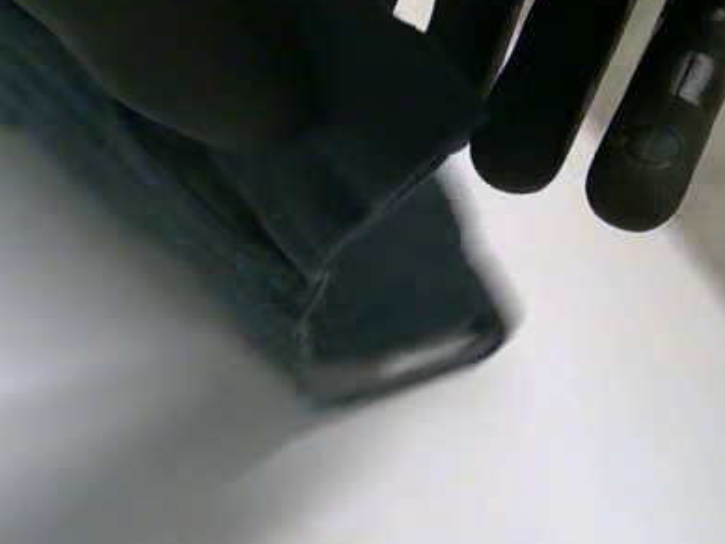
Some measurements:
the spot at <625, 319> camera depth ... 55.6 cm
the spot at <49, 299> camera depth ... 30.1 cm
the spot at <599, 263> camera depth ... 58.5 cm
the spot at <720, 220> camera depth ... 68.8 cm
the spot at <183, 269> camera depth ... 34.5 cm
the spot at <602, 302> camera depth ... 55.2 cm
